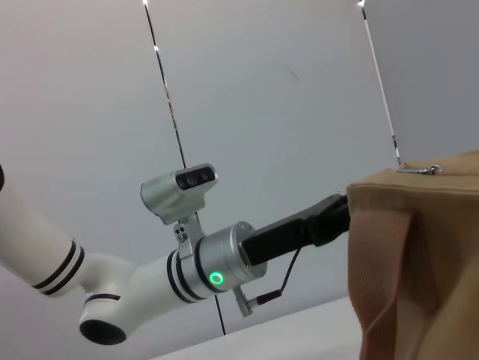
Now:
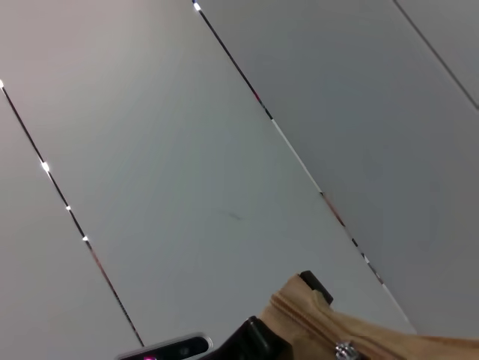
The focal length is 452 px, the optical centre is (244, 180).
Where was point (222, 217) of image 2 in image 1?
[283, 72]
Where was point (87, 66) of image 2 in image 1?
out of view
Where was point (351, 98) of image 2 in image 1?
out of view
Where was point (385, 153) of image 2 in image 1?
[463, 51]
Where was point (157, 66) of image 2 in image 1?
out of view
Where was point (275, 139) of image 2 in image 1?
[355, 15]
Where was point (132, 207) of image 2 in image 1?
[205, 34]
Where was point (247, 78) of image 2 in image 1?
out of view
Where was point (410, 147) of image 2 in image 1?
out of view
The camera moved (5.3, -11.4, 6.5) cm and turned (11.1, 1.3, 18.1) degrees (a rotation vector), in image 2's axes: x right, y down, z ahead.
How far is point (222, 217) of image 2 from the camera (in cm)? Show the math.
In image 1: (283, 72)
Lens distortion: small
With the camera's turn undone = (283, 72) rotated by (-11.1, -1.3, -18.1) degrees = (251, 155)
Shift in y = 155 - 217 = -62 px
Pixels from centre = 155 - 180 = -25 px
Depth = (focal length * move down - pixels from centre * move ahead) / shift = (452 * (-11.4) - (-25) * 6.5) / (-62) = (-5152.8 - (-162.5)) / (-62) = -4990.3 / (-62) = 80.5 cm
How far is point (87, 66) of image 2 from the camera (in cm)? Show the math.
In image 1: out of view, so can't triangulate
Estimated depth ≈ 87.4 cm
